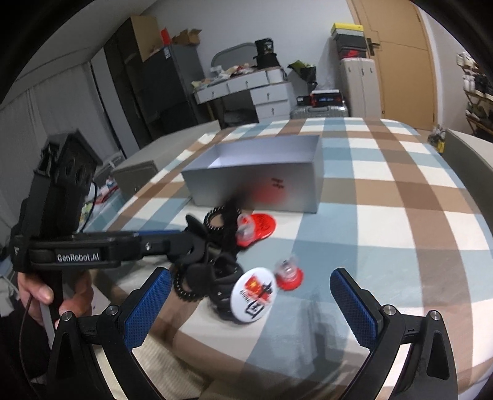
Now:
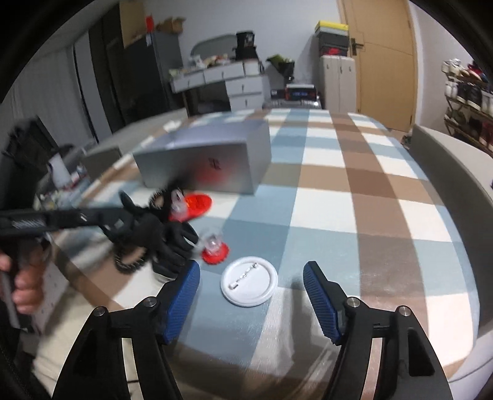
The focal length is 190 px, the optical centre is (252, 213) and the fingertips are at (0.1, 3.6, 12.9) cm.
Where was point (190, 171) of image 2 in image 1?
[248, 190]
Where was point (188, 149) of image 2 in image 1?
[246, 167]
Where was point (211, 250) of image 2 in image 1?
[287, 277]
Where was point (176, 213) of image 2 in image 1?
[243, 237]
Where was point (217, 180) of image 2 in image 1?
[278, 199]
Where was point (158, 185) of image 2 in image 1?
[211, 203]
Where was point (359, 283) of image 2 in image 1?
[421, 296]
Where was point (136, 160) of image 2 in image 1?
[184, 177]
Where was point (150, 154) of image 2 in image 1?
[201, 171]
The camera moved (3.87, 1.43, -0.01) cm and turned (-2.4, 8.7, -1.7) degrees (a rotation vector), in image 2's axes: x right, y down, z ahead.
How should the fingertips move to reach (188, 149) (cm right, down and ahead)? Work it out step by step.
Same point in image 1: (246, 167)
Lens distortion: too large to triangulate
Depth by eye ≈ 19.9 cm
Right of the camera ≈ -7.3 cm
Down from the camera ≈ -7.3 cm
From the fingertips = (right, down, depth) − fingertips = (-7.3, -7.3, 19.9) − (0.1, 3.6, 12.9) = (-7.4, -10.9, 7.0) cm
If I closed now, would that point be between the fingertips? no
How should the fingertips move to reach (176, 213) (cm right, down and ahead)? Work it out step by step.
Same point in image 1: (243, 237)
Lens distortion: too large to triangulate
Depth by eye ≈ 18.1 cm
Right of the camera ≈ -7.6 cm
Down from the camera ≈ 0.0 cm
From the fingertips = (right, down, depth) − fingertips = (-7.6, 0.0, 18.1) − (0.1, 3.6, 12.9) = (-7.7, -3.6, 5.2) cm
If I closed now, would that point be between the fingertips? no
